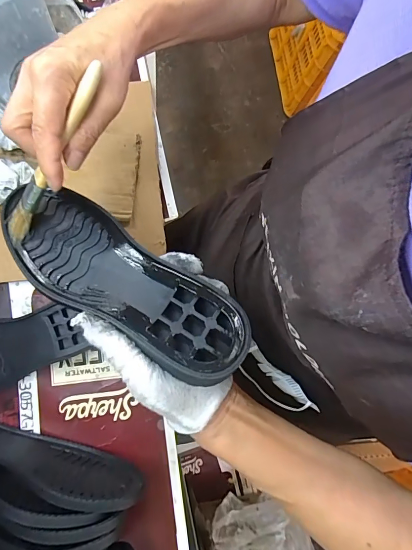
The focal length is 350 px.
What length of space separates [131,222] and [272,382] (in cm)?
23.4

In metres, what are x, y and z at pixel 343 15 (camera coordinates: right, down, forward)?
(0.113, -0.222, 0.294)

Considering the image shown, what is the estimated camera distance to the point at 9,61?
343mm

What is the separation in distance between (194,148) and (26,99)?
1141 mm

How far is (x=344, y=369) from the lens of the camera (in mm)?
232

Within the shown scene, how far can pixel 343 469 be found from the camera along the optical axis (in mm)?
297

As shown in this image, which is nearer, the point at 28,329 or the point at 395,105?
the point at 395,105

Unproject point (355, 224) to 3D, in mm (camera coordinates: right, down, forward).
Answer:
(81, -31, 209)

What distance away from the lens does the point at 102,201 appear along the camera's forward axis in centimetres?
39.0

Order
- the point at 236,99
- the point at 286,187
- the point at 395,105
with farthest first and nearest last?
the point at 236,99 → the point at 286,187 → the point at 395,105

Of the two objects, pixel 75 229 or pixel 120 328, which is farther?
pixel 75 229

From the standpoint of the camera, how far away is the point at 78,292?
240 millimetres

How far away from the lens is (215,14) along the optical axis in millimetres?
290

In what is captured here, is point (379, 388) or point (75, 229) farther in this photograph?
point (75, 229)

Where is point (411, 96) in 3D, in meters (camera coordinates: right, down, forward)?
(0.107, -0.098, 0.196)

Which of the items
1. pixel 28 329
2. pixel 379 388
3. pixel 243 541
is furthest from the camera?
pixel 243 541

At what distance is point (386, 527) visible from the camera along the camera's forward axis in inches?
10.98

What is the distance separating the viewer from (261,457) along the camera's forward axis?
0.280 m

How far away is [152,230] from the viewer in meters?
0.403

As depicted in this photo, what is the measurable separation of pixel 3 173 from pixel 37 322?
0.575 ft

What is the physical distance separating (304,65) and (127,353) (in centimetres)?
122.6

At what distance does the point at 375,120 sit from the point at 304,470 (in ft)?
0.794

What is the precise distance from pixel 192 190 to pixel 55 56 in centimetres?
106.5
